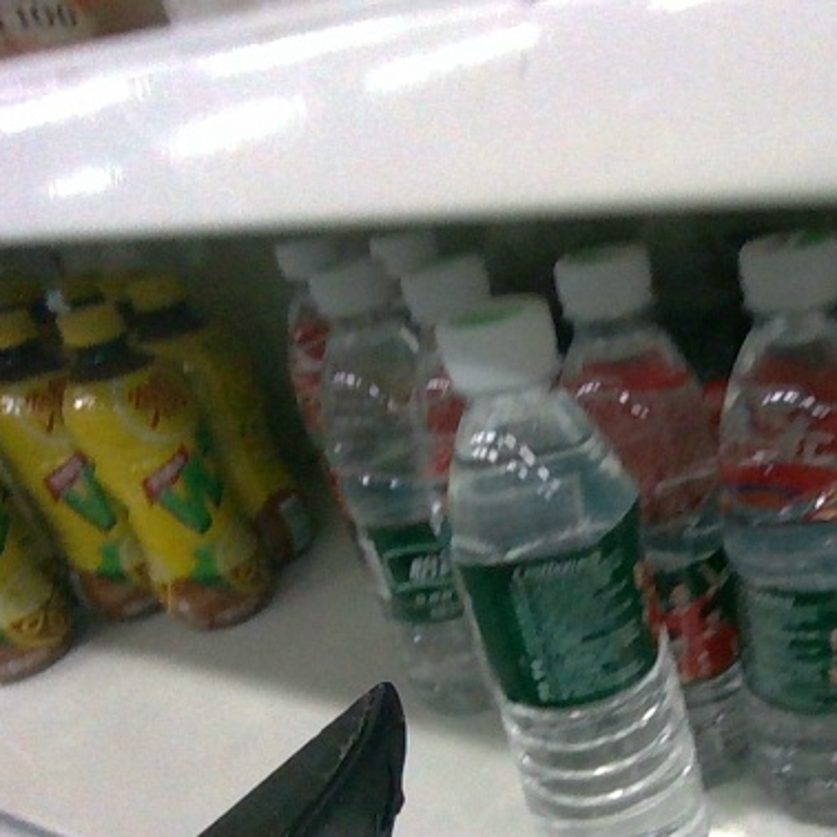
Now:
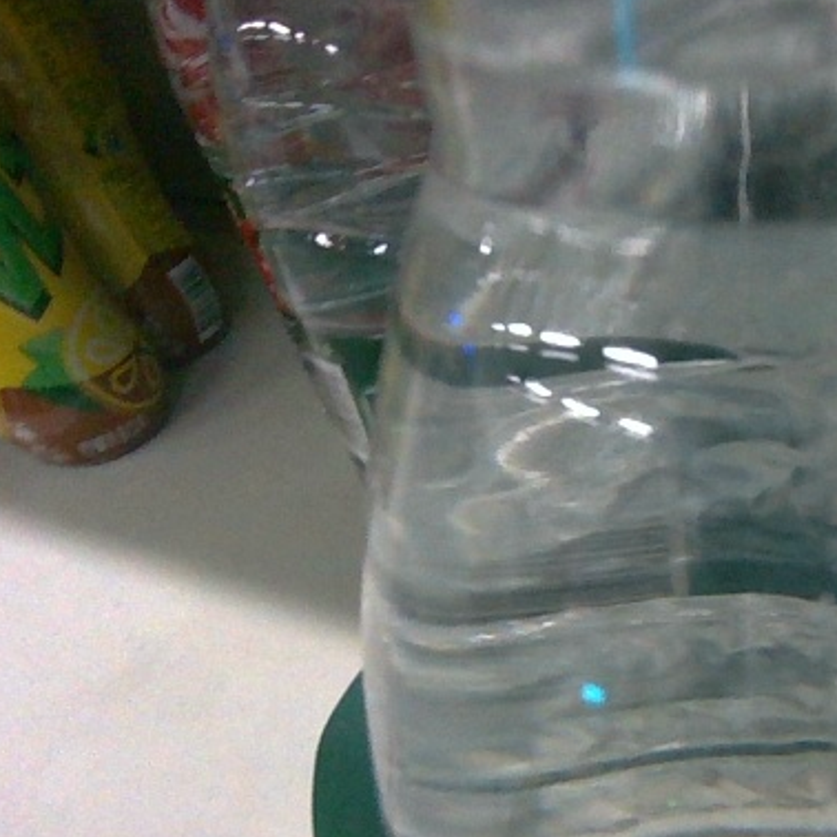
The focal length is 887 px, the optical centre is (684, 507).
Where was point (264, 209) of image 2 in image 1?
[340, 464]
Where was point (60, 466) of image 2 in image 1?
[202, 630]
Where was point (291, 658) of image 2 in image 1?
hidden
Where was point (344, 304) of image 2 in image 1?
[377, 509]
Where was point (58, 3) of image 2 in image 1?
[235, 355]
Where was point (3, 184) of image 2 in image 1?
[196, 457]
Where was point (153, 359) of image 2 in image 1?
[265, 561]
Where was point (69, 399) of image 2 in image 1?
[214, 584]
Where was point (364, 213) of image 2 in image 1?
[389, 466]
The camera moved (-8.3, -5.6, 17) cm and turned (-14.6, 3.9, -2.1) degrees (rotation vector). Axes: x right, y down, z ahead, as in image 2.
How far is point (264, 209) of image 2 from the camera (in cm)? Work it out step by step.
In image 1: (340, 464)
Lens distortion: small
Without the rotation = (340, 464) rotated by (14.6, -3.9, 2.1) degrees = (255, 209)
Parallax in x = 255 - 264 = -9 px, too small to triangulate
Depth by eye ≈ 18.6 cm
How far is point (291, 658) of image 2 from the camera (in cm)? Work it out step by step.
In image 1: hidden, so can't triangulate
Depth by eye ≈ 27.9 cm
